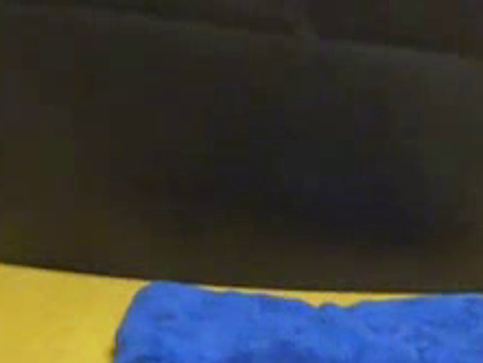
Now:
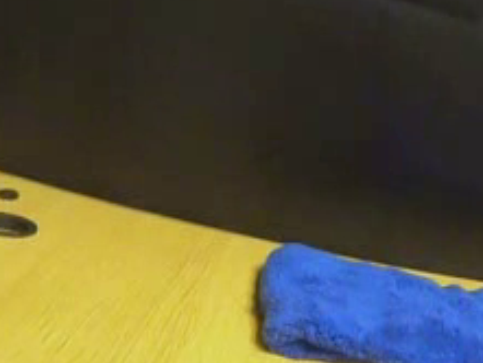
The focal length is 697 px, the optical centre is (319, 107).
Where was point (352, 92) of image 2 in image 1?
[185, 123]
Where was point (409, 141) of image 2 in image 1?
[253, 163]
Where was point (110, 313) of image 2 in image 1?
out of view
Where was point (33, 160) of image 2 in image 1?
out of view
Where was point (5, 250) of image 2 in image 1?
out of view
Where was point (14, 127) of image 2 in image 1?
out of view
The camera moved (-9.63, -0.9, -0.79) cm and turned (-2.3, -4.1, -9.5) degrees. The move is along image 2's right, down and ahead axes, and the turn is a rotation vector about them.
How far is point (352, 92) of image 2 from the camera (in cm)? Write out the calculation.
In image 1: (185, 123)
Lens distortion: small
With the camera's turn undone = (185, 123) rotated by (2.3, 4.1, 9.5) degrees = (237, 77)
Disparity in x = 237 − 352 = -115 px
Pixels from centre = 237 − 319 = -82 px
Depth = (focal length × move right − pixels from centre × move ahead) / disparity = (697 × (-9.63) − (-82) × (-0.79)) / (-115) = (-6712.11 − 64.78) / (-115) = -6776.89 / (-115) = 58.9 cm
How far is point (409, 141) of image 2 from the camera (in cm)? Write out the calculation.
In image 1: (253, 163)
Lens distortion: too large to triangulate
Depth by eye ≈ 59.1 cm
